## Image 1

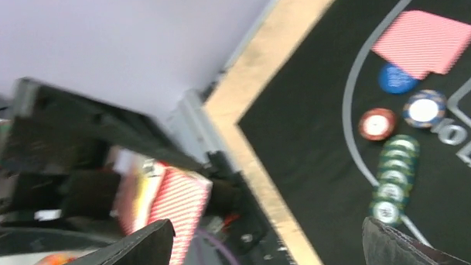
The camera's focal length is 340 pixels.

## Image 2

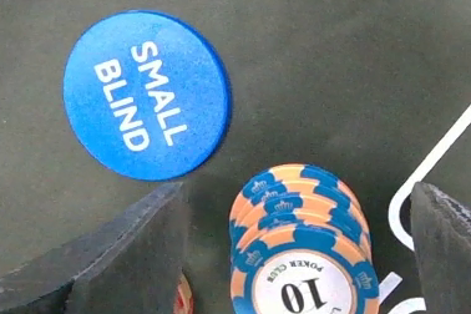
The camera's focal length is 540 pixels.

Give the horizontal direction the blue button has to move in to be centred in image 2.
Right

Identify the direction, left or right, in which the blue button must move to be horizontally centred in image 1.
Left

